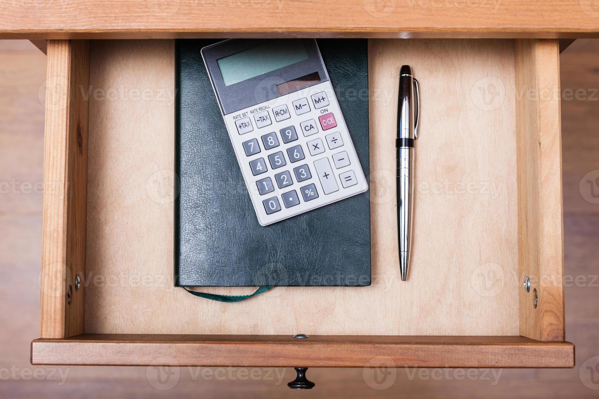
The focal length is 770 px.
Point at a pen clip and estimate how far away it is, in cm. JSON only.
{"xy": [417, 109], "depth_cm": 50.1}
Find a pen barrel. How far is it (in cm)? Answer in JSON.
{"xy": [404, 197], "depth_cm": 49.1}
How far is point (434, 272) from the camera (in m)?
0.49
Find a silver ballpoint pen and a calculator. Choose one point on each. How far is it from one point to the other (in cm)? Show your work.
Silver ballpoint pen: pixel (406, 162), depth ≈ 49.3 cm
Calculator: pixel (284, 125), depth ≈ 49.2 cm
Gap in the image plane ≈ 8.2 cm
Depth gap = 49.3 - 49.2 = 0.1 cm
Distance = √(gap in the image plane² + depth gap²) = √(8.2² + 0.1²) = 8.2 cm
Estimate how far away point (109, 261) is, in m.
0.49
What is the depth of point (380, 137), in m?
0.50
